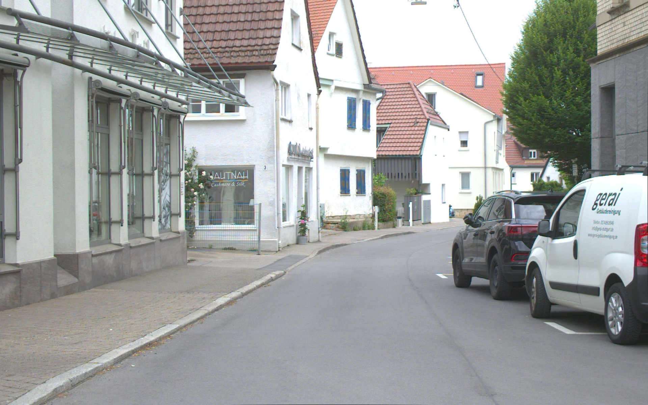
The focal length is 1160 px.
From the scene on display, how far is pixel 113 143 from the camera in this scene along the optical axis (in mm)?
19302

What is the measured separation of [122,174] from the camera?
63.4ft

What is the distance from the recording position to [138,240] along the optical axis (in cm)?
2007

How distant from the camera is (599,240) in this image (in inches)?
473

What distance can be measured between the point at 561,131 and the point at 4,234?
108 ft

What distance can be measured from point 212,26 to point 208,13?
49cm

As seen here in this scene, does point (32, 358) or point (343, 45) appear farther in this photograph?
point (343, 45)

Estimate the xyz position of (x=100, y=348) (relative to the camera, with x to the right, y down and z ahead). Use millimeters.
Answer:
(-2119, 1420, 11043)

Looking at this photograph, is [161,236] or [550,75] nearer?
[161,236]

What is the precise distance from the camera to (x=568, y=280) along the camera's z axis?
1296cm

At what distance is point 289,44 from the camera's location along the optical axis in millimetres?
31999

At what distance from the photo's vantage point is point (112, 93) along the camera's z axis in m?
18.0

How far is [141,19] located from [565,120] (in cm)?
2738

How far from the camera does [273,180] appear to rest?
102 ft

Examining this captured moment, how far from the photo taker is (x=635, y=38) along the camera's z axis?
836 inches

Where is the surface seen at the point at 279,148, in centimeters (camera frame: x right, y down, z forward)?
(-114, -132, 3094)

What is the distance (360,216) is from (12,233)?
116 feet

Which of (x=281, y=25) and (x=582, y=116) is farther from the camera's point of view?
(x=582, y=116)

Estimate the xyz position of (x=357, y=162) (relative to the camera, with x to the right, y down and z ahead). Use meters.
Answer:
(1.52, -1.52, 49.28)

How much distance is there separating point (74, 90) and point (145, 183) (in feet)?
16.7

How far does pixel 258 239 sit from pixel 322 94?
26.4ft

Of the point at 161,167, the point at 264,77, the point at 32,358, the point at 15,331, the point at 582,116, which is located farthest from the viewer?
the point at 582,116

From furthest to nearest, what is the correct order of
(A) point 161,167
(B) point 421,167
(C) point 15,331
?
(B) point 421,167
(A) point 161,167
(C) point 15,331
